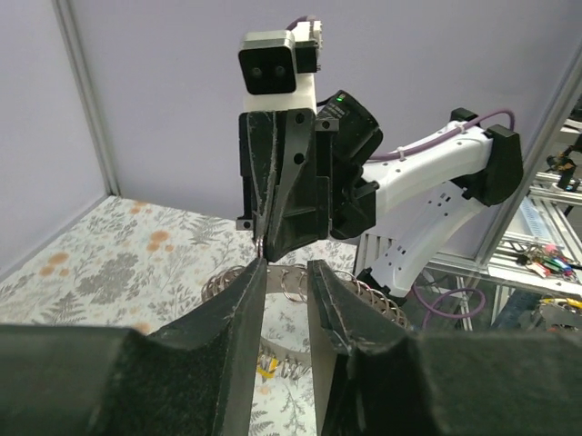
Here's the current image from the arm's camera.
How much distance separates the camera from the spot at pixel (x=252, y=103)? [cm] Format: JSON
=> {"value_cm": 28.3}
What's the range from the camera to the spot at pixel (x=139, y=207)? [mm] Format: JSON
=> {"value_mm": 963}
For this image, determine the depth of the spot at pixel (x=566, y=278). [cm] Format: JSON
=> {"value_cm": 84.4}
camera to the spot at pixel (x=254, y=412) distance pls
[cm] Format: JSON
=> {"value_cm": 54.8}
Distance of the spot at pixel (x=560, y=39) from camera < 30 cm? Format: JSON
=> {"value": false}
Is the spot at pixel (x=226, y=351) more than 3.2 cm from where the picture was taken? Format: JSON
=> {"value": true}
